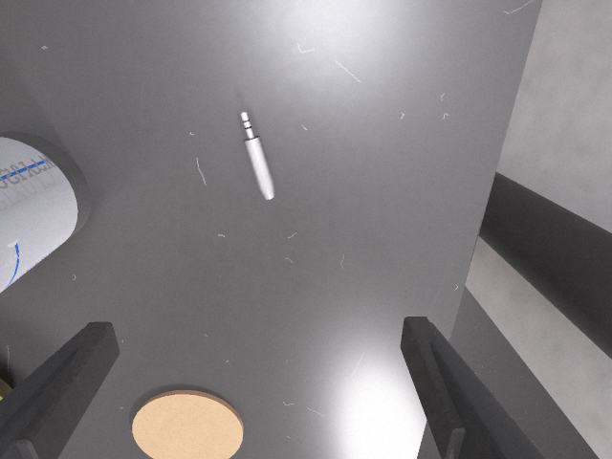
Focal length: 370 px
How much farther into the scene does the spot at pixel (577, 98) lie than the spot at pixel (81, 174)? Answer: 265mm.
Estimate the distance between the camera and the coaster located at (187, 426). Answer: 286mm.
depth of the plug located at (258, 160) Answer: 196mm.
how far is the coaster located at (187, 426) from the spot at pixel (577, 98) in real life Answer: 574mm.
From the camera's point of view, is the spot at pixel (285, 195) more than 300mm away? (Y/N) Answer: N.
